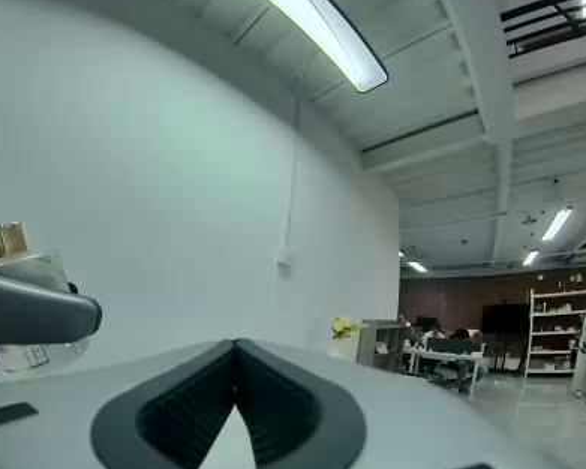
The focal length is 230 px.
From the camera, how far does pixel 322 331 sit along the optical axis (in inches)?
57.20

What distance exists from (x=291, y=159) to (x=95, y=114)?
3.515ft

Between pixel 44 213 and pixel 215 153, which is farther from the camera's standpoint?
pixel 215 153

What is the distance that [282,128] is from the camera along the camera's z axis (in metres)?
1.338

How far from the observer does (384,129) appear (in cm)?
187.5

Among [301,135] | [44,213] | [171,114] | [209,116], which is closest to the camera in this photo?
[44,213]

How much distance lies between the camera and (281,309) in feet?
3.873

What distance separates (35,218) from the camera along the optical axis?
40.9cm

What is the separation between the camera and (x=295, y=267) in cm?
129.6

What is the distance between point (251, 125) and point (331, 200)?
0.799 m

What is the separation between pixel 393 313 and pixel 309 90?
2.362 meters

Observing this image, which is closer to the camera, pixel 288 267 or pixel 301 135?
pixel 288 267

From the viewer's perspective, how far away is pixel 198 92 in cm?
90.8

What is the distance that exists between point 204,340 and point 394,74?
1934 mm

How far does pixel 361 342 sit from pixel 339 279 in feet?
2.052

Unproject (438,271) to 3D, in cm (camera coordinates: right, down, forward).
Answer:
(368.1, 93.3, 546.7)

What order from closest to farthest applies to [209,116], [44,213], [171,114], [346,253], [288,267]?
[44,213], [171,114], [209,116], [288,267], [346,253]

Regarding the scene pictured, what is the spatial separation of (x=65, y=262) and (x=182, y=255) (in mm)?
426

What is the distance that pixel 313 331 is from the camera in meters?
1.382

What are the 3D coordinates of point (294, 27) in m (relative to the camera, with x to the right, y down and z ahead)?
(0.079, -1.214, 1.065)

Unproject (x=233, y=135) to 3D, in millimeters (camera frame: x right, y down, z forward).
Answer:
(-285, -501, 1043)

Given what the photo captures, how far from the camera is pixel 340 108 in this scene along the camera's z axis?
5.579 feet

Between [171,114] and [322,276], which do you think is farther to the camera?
[322,276]
